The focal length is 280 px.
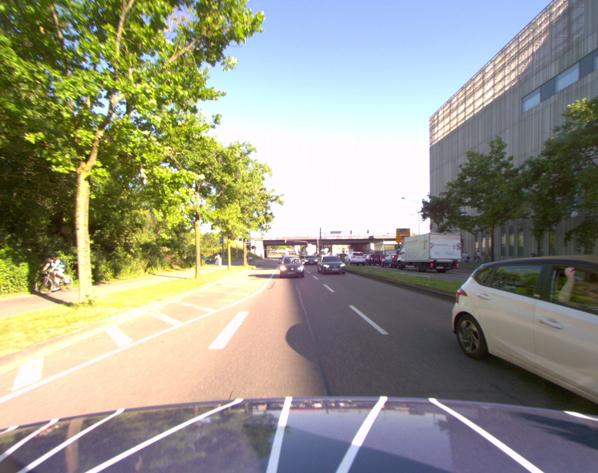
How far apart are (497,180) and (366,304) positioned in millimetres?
27340

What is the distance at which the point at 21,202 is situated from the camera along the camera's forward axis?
487 inches

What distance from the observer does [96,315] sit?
23.7 feet

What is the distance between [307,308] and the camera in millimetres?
8369

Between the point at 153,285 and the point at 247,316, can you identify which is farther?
the point at 153,285

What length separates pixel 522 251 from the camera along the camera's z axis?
3342 centimetres

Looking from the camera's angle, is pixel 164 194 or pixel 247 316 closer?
pixel 247 316

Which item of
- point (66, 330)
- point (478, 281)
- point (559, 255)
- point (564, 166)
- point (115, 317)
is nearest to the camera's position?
point (478, 281)

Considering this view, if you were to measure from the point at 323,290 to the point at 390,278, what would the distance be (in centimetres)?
387

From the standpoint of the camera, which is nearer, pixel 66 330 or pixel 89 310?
pixel 66 330

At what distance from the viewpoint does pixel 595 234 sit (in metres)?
21.6

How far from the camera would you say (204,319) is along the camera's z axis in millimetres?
7250

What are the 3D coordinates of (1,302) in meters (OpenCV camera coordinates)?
(-10.54, 2.36, 9.36)

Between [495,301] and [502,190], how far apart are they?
26.7m

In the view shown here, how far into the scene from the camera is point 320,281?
16.7 m

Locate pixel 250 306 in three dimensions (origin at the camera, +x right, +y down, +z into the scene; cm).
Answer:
(-160, 231, 892)

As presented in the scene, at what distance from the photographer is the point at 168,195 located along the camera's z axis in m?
10.3

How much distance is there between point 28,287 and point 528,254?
42957 millimetres

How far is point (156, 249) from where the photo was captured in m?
26.9

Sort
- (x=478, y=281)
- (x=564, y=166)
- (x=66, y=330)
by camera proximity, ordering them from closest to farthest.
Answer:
(x=478, y=281)
(x=66, y=330)
(x=564, y=166)

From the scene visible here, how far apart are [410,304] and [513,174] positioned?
87.5ft

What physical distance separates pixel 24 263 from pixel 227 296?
8655 millimetres

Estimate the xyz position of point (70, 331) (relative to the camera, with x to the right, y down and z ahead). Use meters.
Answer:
(-5.02, 2.09, 5.82)
